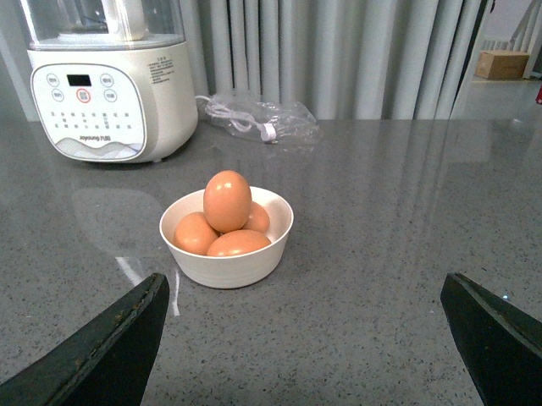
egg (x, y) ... 228,200
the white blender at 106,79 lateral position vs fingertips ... Left by 21.9 centimetres.
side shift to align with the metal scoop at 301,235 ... No metal scoop visible.
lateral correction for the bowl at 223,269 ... Left by 4.5 centimetres.
